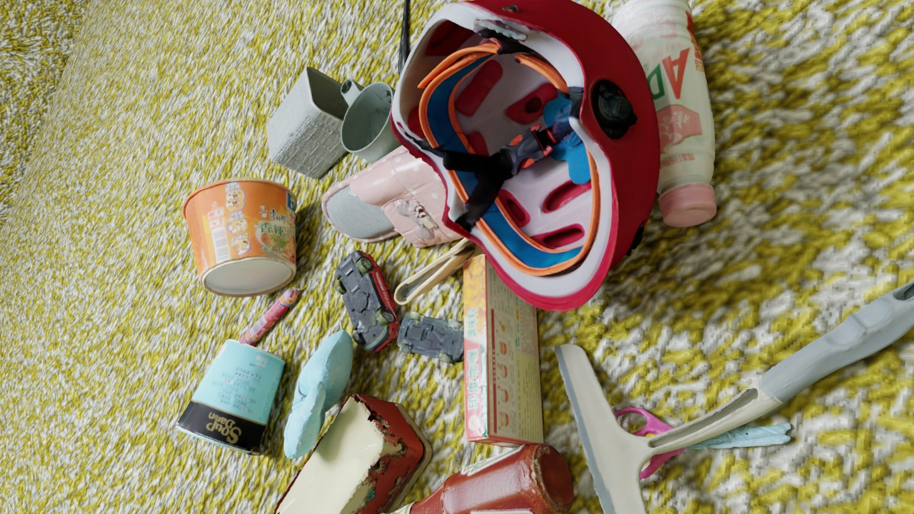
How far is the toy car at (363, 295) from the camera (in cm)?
73.0
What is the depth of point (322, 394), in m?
0.665
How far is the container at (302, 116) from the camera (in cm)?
89.4
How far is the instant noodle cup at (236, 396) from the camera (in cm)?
81.0
